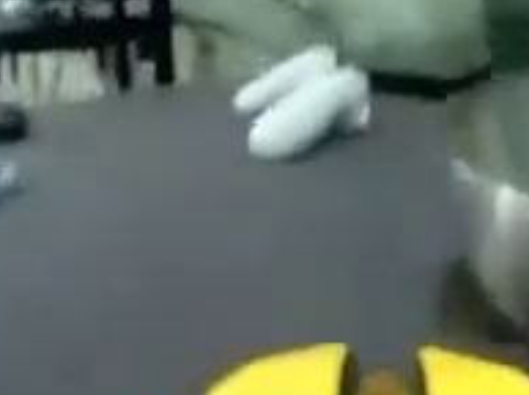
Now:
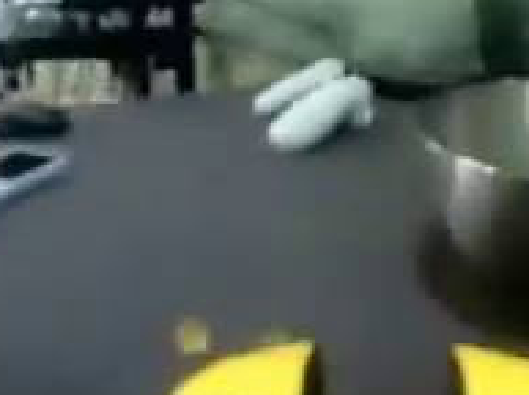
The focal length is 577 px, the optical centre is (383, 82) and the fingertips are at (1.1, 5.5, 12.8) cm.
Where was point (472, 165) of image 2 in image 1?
[515, 198]
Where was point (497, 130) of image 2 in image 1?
out of view
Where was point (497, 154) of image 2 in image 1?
out of view
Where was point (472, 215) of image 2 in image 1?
[518, 260]
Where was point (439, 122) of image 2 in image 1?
[471, 140]
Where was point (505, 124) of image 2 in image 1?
out of view
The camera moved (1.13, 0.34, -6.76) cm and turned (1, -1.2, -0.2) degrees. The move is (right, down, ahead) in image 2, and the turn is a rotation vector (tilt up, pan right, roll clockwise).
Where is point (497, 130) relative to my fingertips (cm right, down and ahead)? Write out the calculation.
In image 1: out of view, so can't triangulate
Depth by eye ≈ 33.7 cm
Right of the camera = (x - centre x) * depth / focal length = (497 - 383) * 33.7 / 577 = 6.7 cm
Down from the camera = (y - centre y) * depth / focal length = (130 - 82) * 33.7 / 577 = 2.8 cm
From the fingertips = (right, down, depth) - fingertips = (6.7, 2.8, 33.7) - (1.1, 5.5, 12.8) = (5.6, -2.7, 20.9) cm
Would the fingertips close on that exact spot? no
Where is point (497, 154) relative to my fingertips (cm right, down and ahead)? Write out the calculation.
In image 1: out of view, so can't triangulate
Depth by eye ≈ 33.2 cm
Right of the camera ≈ 6.7 cm
Down from the camera ≈ 4.2 cm
From the fingertips = (right, down, depth) - fingertips = (6.7, 4.2, 33.2) - (1.1, 5.5, 12.8) = (5.6, -1.3, 20.4) cm
Would the fingertips close on that exact spot? no
